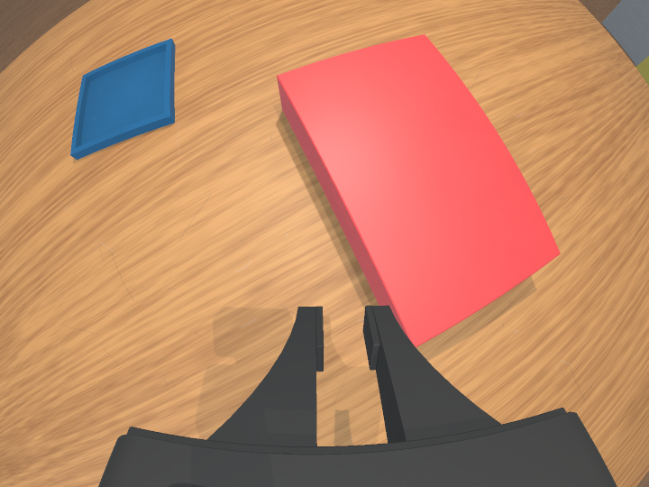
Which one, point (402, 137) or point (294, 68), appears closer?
point (402, 137)

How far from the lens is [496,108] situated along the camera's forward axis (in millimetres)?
284

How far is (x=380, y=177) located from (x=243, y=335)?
0.156 meters

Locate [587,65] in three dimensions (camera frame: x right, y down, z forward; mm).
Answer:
(386, -261, 311)

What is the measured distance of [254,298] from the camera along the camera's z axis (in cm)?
24.5

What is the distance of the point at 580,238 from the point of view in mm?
261

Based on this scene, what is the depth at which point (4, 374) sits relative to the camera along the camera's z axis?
0.217 meters

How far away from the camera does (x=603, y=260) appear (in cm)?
25.7

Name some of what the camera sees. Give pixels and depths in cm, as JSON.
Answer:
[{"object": "tray", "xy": [125, 99], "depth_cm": 27.4}, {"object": "box", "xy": [416, 181], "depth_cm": 21.1}]

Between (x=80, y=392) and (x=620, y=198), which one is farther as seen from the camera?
(x=620, y=198)

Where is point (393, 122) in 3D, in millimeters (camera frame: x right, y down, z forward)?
(50, -88, 220)

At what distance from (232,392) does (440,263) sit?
0.184 metres

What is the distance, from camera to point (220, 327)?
23.9 cm

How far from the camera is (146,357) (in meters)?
0.232

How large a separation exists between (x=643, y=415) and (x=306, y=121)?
0.517 m

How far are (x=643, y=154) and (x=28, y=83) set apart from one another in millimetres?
893

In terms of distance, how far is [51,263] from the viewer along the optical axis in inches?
9.59

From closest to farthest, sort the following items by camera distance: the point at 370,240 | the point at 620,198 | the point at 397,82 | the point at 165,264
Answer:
1. the point at 370,240
2. the point at 397,82
3. the point at 165,264
4. the point at 620,198
